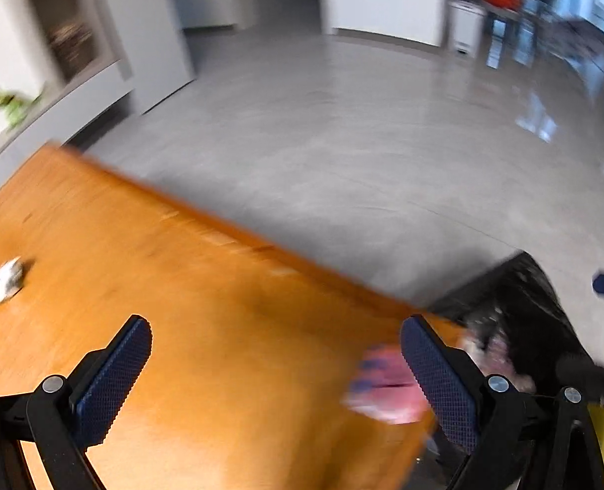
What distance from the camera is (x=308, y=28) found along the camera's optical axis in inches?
77.10

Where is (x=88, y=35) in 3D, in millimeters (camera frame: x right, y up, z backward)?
(-939, 958, -888)

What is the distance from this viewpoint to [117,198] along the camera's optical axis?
1.119ft

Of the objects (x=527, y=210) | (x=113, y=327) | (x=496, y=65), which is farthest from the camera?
(x=496, y=65)

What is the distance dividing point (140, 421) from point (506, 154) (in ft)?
4.48

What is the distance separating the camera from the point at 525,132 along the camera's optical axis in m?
1.10

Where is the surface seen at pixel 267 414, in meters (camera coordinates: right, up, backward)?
(-0.023, -0.128, -0.205)

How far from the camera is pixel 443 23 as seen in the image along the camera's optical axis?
4.864ft

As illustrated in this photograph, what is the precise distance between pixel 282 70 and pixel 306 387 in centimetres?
164.1

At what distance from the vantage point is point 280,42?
1.78 meters

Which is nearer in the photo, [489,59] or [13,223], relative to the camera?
[13,223]

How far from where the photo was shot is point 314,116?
1175 mm

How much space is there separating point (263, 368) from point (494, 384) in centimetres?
18.8

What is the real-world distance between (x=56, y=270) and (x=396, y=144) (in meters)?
1.08

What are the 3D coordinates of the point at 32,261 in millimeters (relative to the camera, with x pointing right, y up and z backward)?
(-358, -23, -292)

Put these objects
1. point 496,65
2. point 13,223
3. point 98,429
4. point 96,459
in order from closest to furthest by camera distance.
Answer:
point 98,429, point 96,459, point 13,223, point 496,65

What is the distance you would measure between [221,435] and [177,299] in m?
0.13

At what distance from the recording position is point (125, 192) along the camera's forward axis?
13.63 inches

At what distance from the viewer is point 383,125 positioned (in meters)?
1.12

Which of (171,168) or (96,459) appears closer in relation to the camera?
(96,459)

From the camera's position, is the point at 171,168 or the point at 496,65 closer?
the point at 171,168

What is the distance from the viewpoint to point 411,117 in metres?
1.15

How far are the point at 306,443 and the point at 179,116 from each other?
4.712 feet
